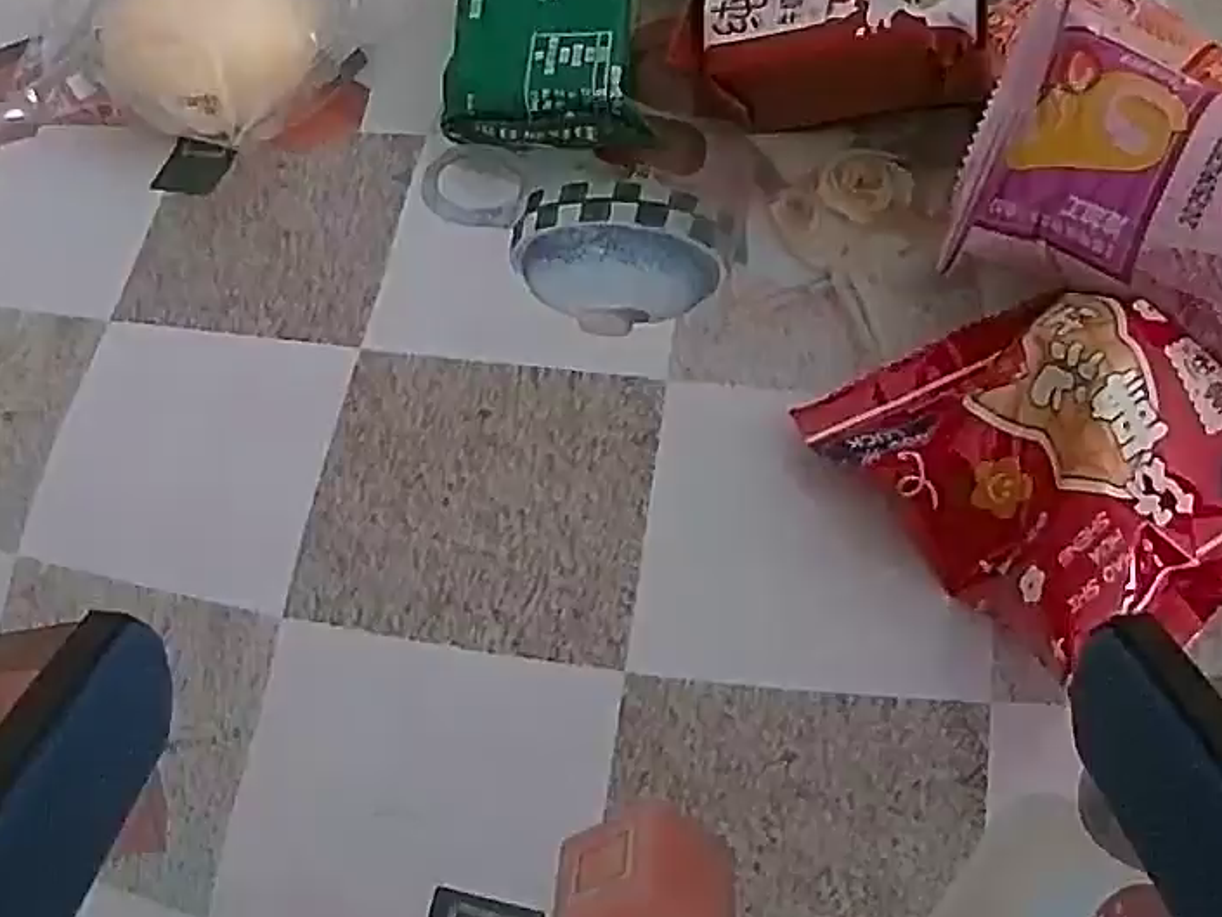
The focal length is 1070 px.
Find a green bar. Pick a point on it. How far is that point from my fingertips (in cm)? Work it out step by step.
Where the fingertips would meet: pixel (613, 593), depth ≈ 13.1 cm
Green bar: pixel (545, 2), depth ≈ 24.3 cm
Forward = object depth − fingertip depth = 24.3 − 13.1 = 11.2 cm
Right of the fingertips ≈ -1.6 cm
Down from the fingertips ≈ -10.8 cm
Total distance = √(forward² + right² + down²) = √(11.2² + (-1.6)² + (-10.8)²) = 15.6 cm
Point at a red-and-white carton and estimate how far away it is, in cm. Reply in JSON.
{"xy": [836, 18], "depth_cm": 23.0}
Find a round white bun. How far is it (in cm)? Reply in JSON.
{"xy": [203, 42], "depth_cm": 24.0}
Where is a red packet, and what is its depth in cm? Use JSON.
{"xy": [1070, 470], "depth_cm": 16.0}
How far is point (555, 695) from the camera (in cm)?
18.4
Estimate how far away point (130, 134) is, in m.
0.271
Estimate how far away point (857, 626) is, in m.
0.187
